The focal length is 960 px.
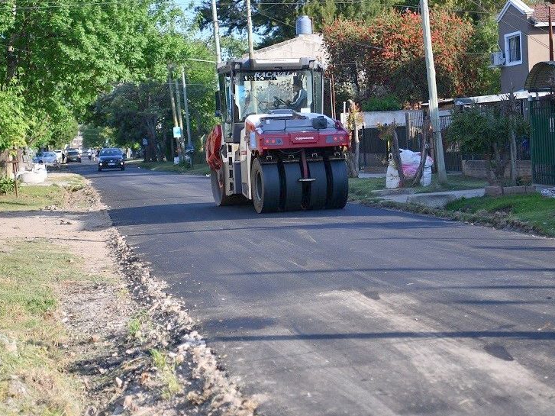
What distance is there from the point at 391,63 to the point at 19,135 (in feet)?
73.0

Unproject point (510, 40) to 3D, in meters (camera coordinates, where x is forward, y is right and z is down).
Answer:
(44.62, 10.93, -7.85)

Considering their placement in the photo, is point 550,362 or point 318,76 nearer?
point 550,362

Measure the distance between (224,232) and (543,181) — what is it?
34.1ft

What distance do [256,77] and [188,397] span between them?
1488cm

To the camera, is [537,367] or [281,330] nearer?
[537,367]

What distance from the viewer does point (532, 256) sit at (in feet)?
37.5

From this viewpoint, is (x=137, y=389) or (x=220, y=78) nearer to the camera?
(x=137, y=389)

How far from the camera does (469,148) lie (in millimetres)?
20974

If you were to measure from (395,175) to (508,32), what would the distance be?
74.4ft

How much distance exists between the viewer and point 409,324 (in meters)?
7.84

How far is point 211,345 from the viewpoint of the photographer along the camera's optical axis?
25.0ft

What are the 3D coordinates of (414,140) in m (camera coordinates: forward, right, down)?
(33.04, 4.74, -2.36)

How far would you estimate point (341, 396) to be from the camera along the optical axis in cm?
593

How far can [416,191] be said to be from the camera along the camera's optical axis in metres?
23.6

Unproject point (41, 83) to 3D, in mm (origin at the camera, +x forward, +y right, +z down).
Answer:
(30201, -7423, -3917)

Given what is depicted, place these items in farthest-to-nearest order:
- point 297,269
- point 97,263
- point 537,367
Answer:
point 97,263, point 297,269, point 537,367

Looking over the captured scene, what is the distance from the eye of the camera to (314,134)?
18506 millimetres

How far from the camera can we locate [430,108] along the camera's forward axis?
24.1 meters

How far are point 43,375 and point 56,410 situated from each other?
757 mm

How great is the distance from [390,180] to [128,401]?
19315mm

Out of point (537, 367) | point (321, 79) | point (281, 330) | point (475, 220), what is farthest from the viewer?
point (321, 79)

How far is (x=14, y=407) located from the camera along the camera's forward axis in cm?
622
